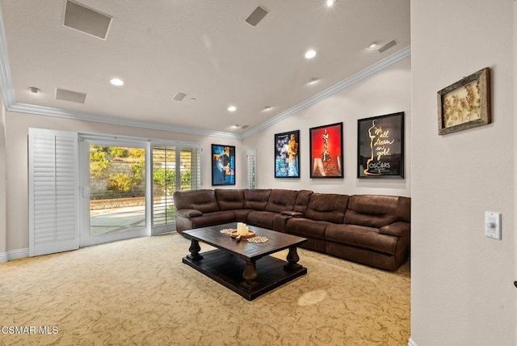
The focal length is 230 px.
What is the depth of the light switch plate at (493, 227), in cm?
107.9
